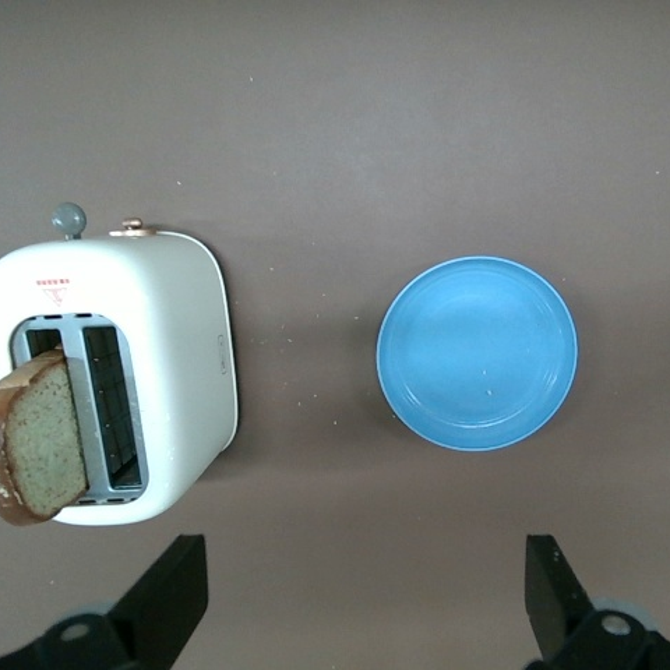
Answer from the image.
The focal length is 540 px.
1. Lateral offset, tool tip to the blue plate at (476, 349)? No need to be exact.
Roughly 0.08 m right.
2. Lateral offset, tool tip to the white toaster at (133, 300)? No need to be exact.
Roughly 0.18 m left.
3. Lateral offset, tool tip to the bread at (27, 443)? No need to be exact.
Roughly 0.24 m left.
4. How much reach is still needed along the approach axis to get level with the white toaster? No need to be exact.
Looks like 0.23 m.
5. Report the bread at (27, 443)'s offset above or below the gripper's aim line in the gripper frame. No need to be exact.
The gripper should go 0.02 m down.
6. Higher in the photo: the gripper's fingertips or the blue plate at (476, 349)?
In the photo, the blue plate at (476, 349) appears higher than the gripper's fingertips.
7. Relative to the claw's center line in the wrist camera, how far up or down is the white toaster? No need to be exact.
The white toaster is 0.07 m up.
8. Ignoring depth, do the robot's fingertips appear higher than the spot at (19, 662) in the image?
Yes.
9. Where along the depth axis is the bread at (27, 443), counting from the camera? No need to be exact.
Close to 0.36 m.
